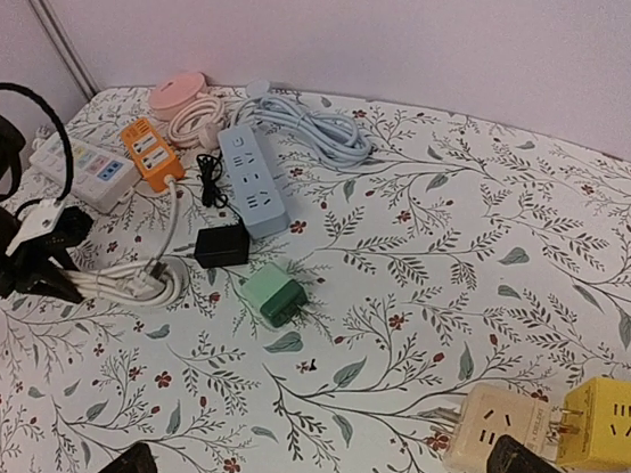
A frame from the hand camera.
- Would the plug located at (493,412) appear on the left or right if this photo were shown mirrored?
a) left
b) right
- a
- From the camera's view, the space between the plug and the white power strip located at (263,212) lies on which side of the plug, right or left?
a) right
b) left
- b
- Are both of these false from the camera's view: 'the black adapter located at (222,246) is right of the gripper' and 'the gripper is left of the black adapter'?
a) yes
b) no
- a
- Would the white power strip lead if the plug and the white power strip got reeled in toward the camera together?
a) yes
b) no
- b
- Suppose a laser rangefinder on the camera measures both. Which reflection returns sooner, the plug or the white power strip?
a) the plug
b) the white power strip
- a
